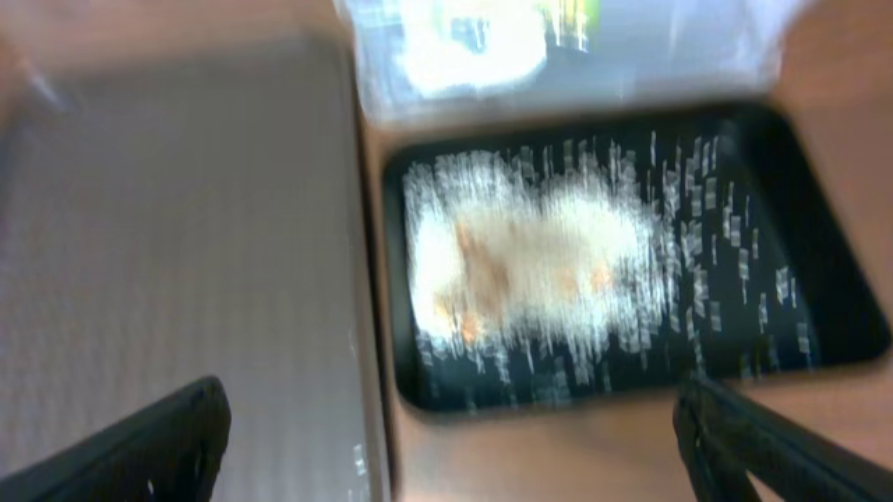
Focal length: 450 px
Query: I need the approach-axis distance from the fingertips to the black tray @ 832,332. (in m)
Result: around 0.160 metres
Query: Is the target, the black tray @ 832,332, left or right of where the fingers are?
Result: right
